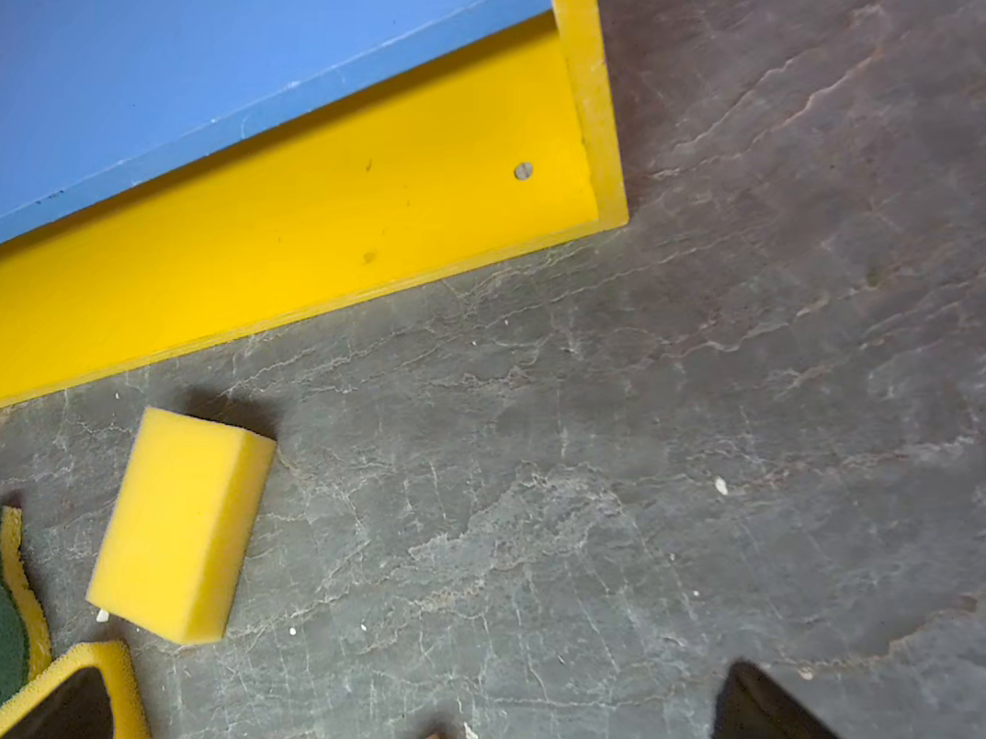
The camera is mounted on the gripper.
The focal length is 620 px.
Compared to 10 cm, is the pale yellow foam sponge at <197, 467> wider? (yes/no) no
